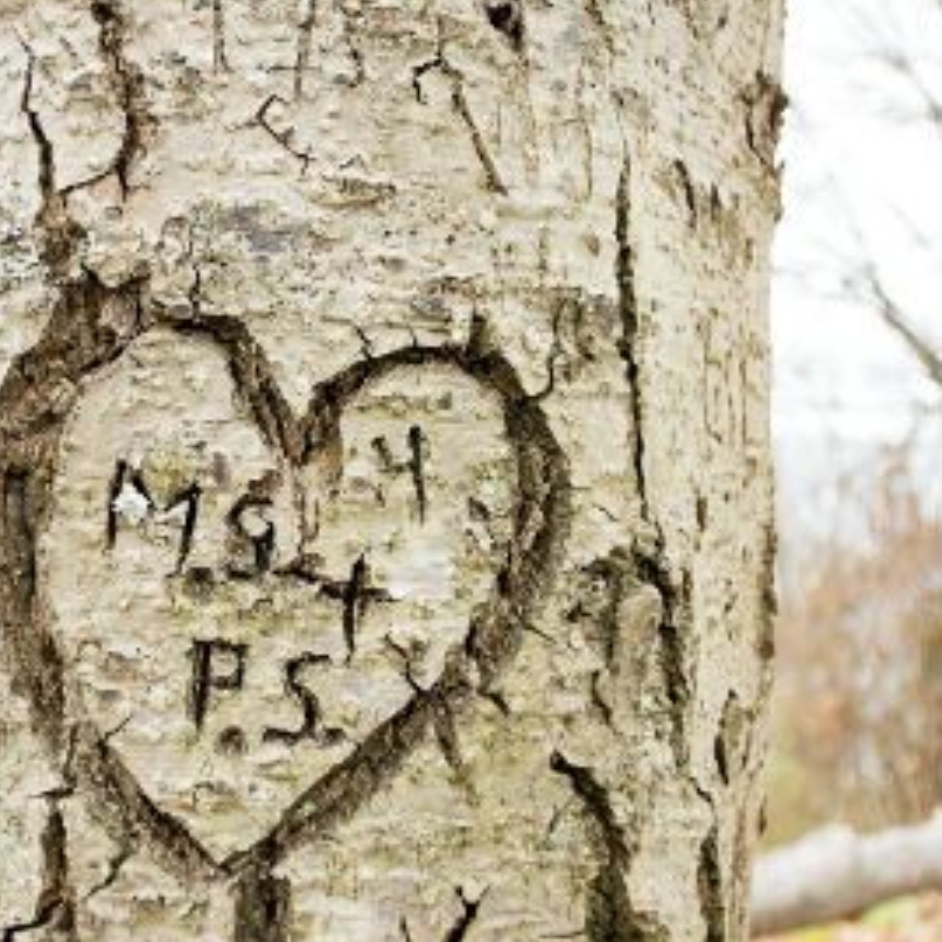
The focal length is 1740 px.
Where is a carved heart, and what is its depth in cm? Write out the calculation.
Pixel: (285, 565)
Edges: (89, 719), (516, 390)
Apparent size = √((516 − 89)² + (719 − 390)²) = 539 px
Real size ≈ 17.0 cm
Distance = focal length × real size ÷ apparent size = 1740 × 17.0 ÷ 539 = 54.9 cm
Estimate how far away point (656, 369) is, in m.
0.582
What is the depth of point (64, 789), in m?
0.548
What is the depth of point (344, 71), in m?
0.553
